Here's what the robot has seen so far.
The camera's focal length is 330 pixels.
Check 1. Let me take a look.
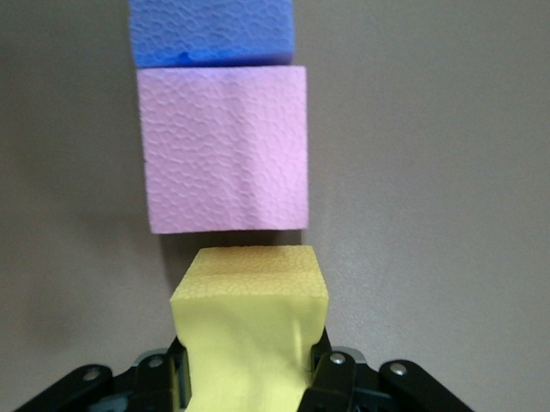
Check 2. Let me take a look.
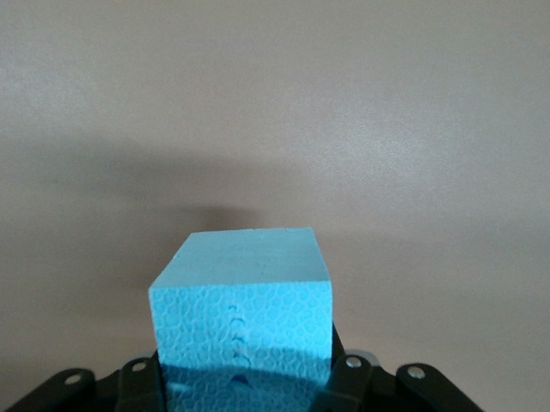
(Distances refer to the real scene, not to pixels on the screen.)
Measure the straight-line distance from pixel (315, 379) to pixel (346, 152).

6.8 inches

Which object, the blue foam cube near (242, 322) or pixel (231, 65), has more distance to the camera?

pixel (231, 65)

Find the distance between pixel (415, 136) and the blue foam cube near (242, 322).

8.0 inches

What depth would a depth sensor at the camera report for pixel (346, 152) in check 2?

9.8 inches

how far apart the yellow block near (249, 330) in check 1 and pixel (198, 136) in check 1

2.8 inches

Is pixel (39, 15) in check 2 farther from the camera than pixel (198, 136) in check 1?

yes

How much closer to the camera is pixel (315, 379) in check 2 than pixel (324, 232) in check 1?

3.0 inches

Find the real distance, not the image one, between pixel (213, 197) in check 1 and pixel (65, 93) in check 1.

4.7 inches

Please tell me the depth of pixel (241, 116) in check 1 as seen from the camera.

4.4 inches

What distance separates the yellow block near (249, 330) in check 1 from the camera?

4.8 inches

